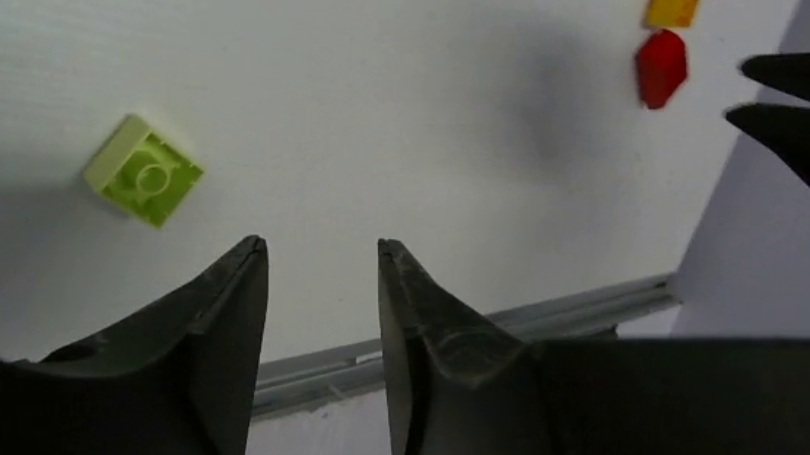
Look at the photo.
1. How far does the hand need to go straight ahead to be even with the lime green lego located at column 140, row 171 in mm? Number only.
60
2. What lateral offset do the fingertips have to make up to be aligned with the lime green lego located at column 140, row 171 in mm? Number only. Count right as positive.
-72
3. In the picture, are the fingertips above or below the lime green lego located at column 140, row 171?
below
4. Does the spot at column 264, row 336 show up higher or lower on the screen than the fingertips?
lower
